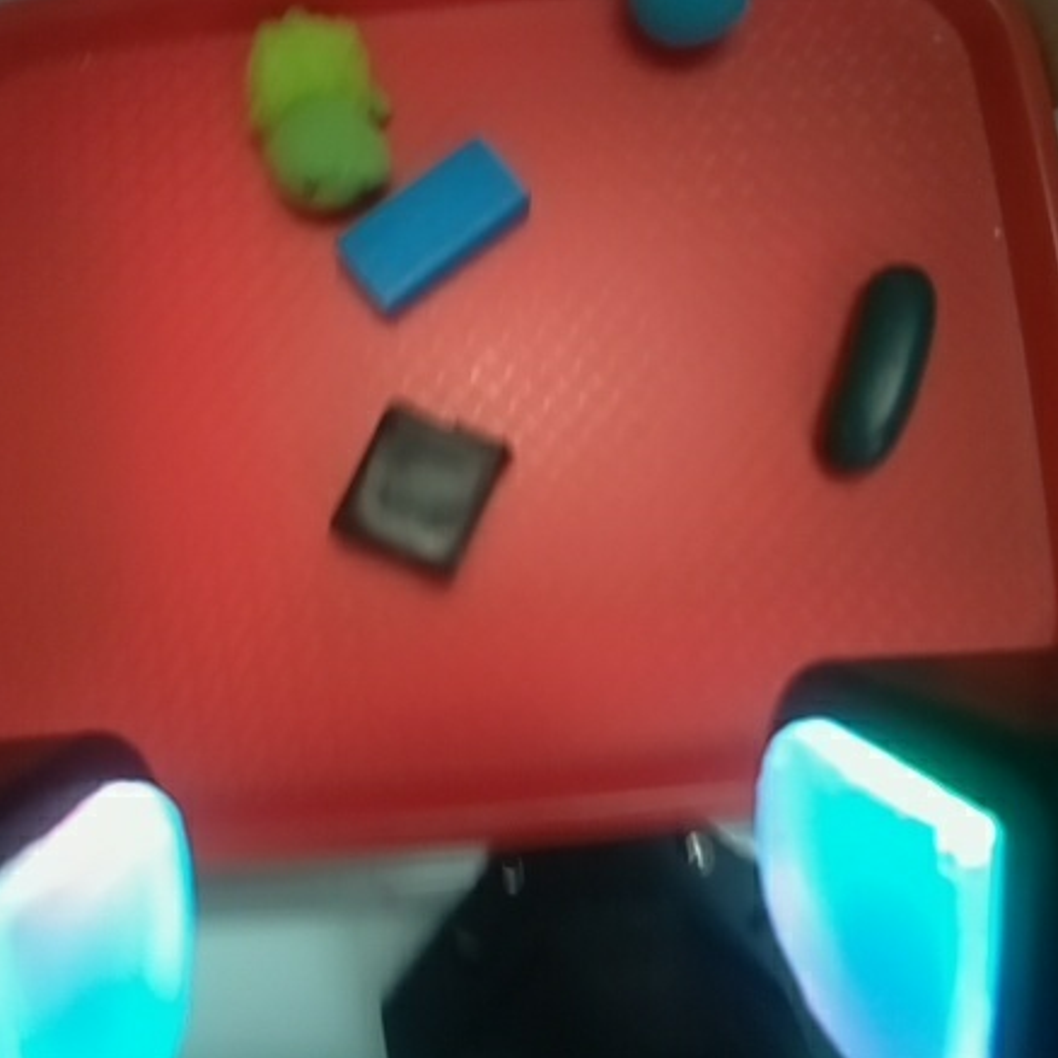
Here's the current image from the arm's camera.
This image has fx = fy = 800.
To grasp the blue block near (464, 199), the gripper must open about one inch.
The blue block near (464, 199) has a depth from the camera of ten inches.
